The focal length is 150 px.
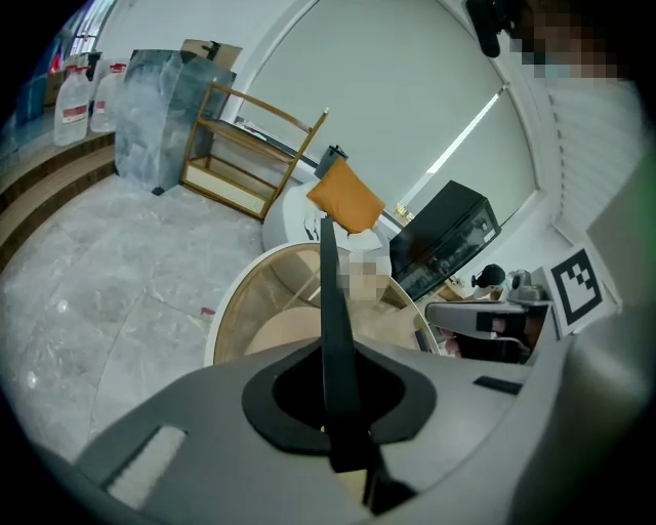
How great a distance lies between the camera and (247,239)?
2.738 feet

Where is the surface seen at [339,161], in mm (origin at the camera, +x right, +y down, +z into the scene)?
(65, -693, 958)

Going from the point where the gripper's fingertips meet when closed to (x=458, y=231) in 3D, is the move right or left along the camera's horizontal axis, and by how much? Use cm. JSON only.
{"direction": "right", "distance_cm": 77.9}

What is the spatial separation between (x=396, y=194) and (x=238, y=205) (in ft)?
4.583

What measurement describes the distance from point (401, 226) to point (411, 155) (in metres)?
0.791

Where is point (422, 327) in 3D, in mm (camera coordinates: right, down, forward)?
(309, 221, 451)

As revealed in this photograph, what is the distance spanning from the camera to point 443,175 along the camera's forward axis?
124.3 cm

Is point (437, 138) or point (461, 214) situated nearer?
point (461, 214)

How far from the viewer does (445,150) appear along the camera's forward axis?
107.0 cm

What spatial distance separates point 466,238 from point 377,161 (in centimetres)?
95.7

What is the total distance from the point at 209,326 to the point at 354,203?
1.061 metres

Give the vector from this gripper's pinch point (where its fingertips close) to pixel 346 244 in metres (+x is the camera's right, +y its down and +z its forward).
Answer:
(0.107, -0.173, 0.952)

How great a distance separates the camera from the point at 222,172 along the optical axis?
3.110 ft

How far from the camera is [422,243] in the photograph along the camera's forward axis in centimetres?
97.2

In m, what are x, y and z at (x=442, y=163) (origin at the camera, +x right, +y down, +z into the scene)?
(1.089, -0.958, 1.161)

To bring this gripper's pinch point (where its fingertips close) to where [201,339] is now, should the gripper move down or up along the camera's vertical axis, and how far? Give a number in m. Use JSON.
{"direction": "down", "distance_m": 0.220}

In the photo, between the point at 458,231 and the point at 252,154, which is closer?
the point at 458,231

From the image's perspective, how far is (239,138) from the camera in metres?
0.630

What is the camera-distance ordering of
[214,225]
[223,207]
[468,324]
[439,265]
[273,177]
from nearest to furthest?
[468,324]
[214,225]
[223,207]
[439,265]
[273,177]

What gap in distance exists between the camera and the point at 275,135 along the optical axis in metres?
1.085

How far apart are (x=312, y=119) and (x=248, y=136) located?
544 mm

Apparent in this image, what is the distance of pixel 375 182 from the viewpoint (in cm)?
133.4

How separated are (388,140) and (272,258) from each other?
4.685 feet

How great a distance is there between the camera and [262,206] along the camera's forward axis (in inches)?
36.05

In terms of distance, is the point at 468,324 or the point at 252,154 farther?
the point at 252,154

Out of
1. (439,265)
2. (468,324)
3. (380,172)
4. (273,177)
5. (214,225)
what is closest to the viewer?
(468,324)

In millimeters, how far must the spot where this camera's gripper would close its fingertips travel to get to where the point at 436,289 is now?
1612
